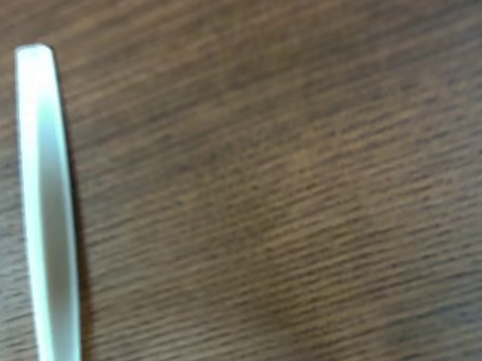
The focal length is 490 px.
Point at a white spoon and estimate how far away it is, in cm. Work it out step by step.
Pixel: (42, 145)
Edge pixels: (30, 280), (76, 277)
Span in the image = sqrt((76 - 30)**2 + (280 - 277)**2) = 46 px
True span ~ 1.1 cm
Depth = focal length * true span / span in the image = 490 * 1.1 / 46 = 11.7 cm
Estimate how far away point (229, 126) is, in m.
0.101
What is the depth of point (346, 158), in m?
0.099
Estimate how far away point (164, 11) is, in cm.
9.9
